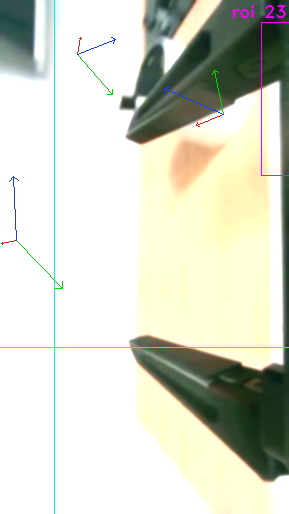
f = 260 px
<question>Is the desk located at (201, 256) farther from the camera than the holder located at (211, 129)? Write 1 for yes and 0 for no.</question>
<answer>1</answer>
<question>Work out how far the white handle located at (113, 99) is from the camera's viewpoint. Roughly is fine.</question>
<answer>48 centimetres</answer>
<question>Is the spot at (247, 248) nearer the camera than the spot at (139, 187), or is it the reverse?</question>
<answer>the spot at (247, 248)</answer>
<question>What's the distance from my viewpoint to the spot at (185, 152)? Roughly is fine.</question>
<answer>73 centimetres</answer>
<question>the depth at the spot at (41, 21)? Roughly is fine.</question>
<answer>85 centimetres</answer>
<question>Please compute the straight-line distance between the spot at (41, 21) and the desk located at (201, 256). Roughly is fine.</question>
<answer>94 centimetres</answer>
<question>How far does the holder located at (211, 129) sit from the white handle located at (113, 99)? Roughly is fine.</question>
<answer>21 centimetres</answer>
